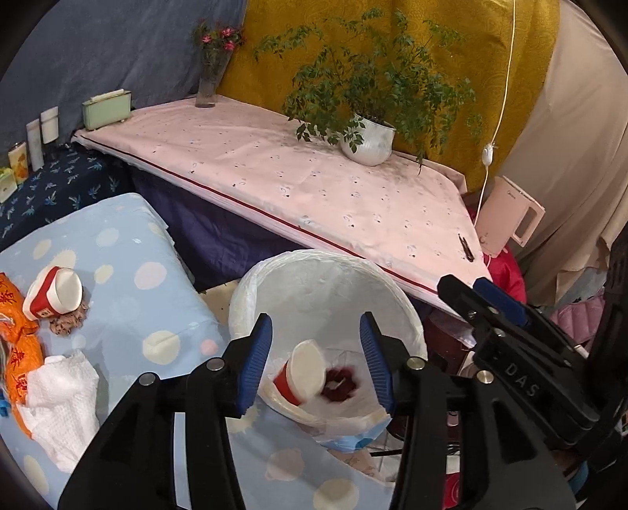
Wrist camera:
**Tell me the distance from the viewpoint to the table at (130, 251).
Options: 590 mm | 1236 mm | 282 mm | 134 mm**
282 mm

**So how far away from us is the white bag at (314, 283) in this picture?
Options: 1805 mm | 3859 mm | 844 mm | 395 mm**
395 mm

**Between pixel (416, 195) and the dark red scrunchie at (340, 387), which is nearer the lens?
Options: pixel (416, 195) | the dark red scrunchie at (340, 387)**
the dark red scrunchie at (340, 387)

**Pixel (126, 217) is how far from the camera?
Options: 327 mm | 522 mm**
327 mm

**Estimate the distance between the camera and pixel (380, 280).
Options: 181 mm | 361 mm**
361 mm

